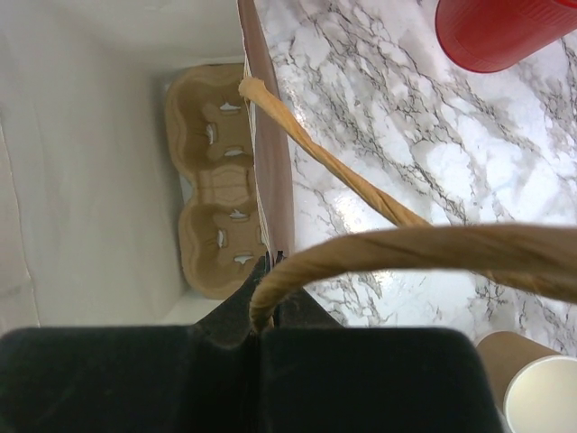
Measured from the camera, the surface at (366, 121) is 37.0 centimetres away.
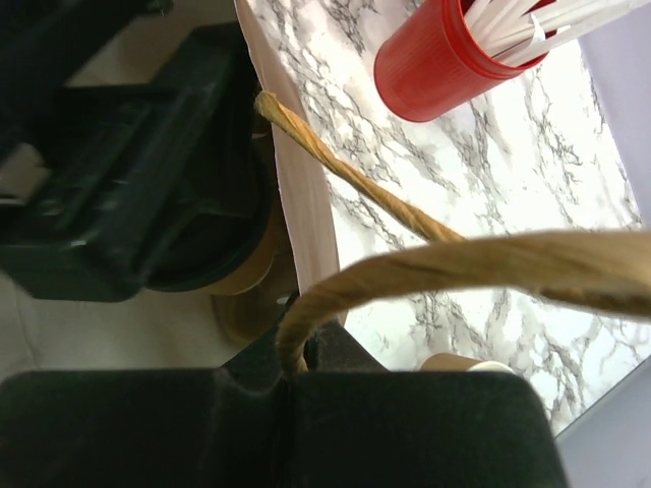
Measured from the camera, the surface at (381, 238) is 45.7 centimetres away.
